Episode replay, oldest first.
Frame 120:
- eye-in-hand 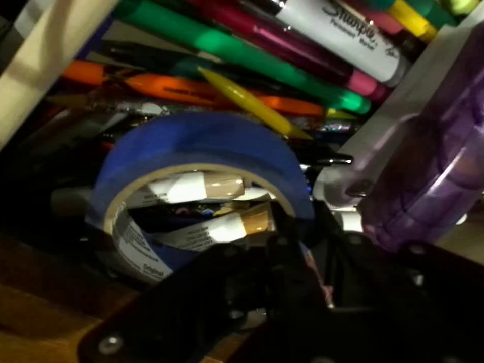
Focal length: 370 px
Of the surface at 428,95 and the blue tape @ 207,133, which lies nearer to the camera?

blue tape @ 207,133

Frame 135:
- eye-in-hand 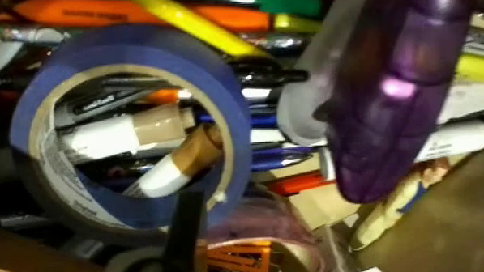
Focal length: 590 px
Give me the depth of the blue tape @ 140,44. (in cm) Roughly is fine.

21

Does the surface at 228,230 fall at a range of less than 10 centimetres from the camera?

no

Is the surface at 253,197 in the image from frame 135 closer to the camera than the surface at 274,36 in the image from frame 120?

no

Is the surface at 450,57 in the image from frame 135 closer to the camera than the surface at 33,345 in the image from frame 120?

no

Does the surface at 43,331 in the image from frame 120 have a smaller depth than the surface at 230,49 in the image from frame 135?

yes

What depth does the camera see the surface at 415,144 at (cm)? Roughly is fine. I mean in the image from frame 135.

23

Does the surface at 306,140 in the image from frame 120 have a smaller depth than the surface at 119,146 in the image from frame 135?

yes

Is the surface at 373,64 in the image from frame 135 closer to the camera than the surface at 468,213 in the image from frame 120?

yes

